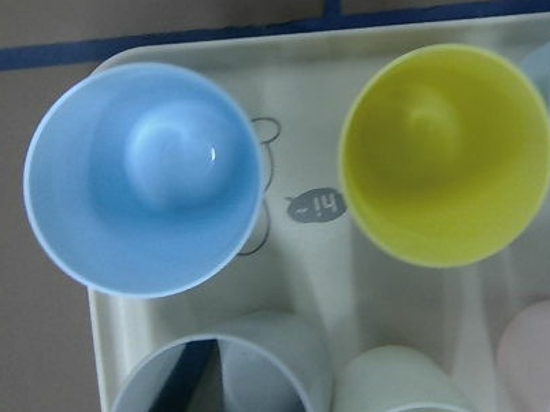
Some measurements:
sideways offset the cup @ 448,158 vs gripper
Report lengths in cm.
right: 2.5 centimetres
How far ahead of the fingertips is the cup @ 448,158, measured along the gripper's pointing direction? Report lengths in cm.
13.2 centimetres
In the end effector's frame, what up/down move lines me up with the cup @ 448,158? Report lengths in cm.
up: 2.7 centimetres
